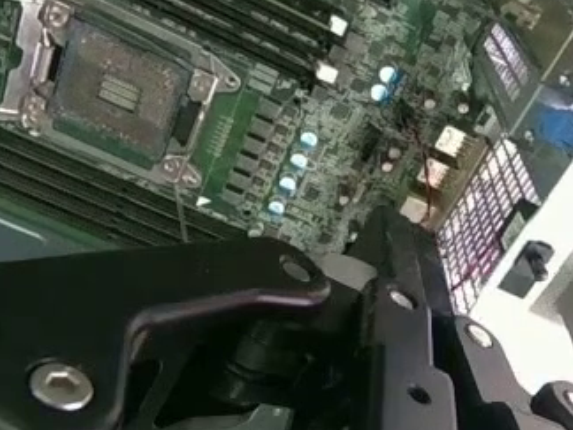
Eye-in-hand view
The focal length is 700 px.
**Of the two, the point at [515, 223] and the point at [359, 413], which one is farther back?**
the point at [515, 223]

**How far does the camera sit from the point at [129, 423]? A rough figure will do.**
about 93 millimeters

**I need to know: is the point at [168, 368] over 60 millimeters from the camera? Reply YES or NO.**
YES

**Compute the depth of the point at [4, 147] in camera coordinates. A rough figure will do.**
about 374 millimeters

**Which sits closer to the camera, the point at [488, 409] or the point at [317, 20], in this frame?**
the point at [488, 409]

